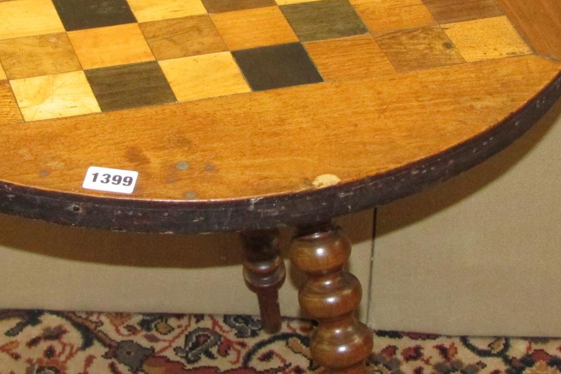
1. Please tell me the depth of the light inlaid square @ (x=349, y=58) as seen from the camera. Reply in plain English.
Roughly 1.102 metres.
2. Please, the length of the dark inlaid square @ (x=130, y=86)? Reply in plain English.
Around 0.046 metres long.
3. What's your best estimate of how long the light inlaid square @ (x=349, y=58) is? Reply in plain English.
It's 0.050 metres long.
